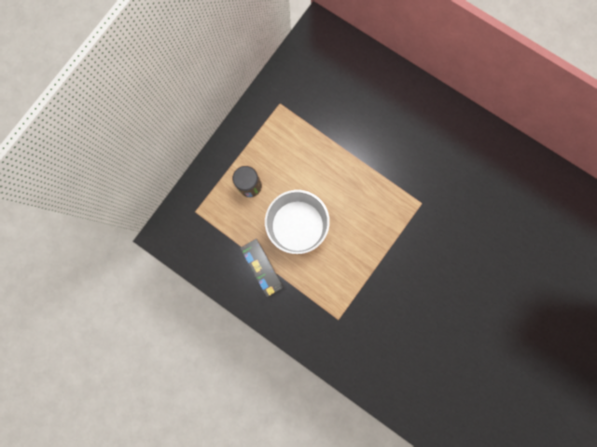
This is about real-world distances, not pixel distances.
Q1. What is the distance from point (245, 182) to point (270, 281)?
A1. 295 mm

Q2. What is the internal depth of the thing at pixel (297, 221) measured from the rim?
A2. 100 mm

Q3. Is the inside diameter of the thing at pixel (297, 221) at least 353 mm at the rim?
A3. no

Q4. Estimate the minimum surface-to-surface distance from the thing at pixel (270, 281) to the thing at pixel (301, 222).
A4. 43 mm

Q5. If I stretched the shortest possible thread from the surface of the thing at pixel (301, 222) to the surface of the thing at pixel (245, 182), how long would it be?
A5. 68 mm

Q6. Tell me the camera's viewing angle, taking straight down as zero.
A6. 7 deg

